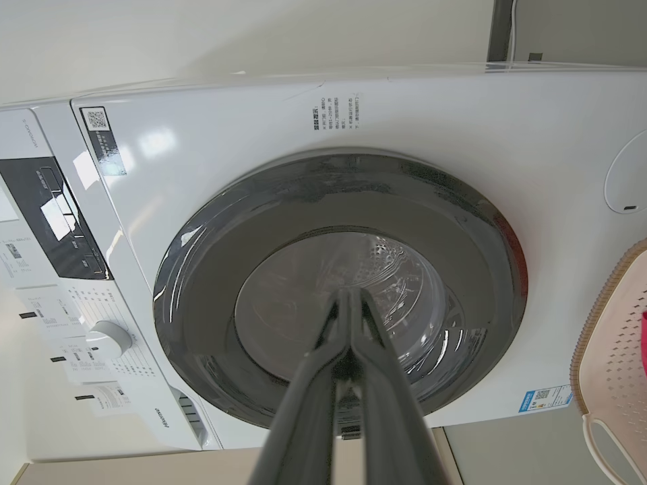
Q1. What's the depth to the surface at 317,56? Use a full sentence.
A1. In this image, the depth of the surface at 317,56 is roughly 881 millimeters.

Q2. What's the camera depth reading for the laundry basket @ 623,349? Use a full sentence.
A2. From the viewpoint of this photo, the laundry basket @ 623,349 is 435 millimeters away.

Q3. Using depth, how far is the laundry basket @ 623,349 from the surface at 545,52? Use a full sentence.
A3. Measured in 3D, the distance from the laundry basket @ 623,349 to the surface at 545,52 is 662 millimeters.

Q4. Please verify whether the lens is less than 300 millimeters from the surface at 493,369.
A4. no

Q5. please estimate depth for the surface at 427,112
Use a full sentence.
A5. The z-distance from the camera to the surface at 427,112 is 359 millimeters.

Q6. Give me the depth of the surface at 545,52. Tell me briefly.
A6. The surface at 545,52 is at a depth of 731 millimeters.

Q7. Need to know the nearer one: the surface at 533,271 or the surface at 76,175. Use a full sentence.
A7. Between the surface at 533,271 and the surface at 76,175, the lens is nearest to the surface at 76,175.

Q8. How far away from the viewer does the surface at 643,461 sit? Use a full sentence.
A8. In this image, the depth of the surface at 643,461 is roughly 360 millimeters.

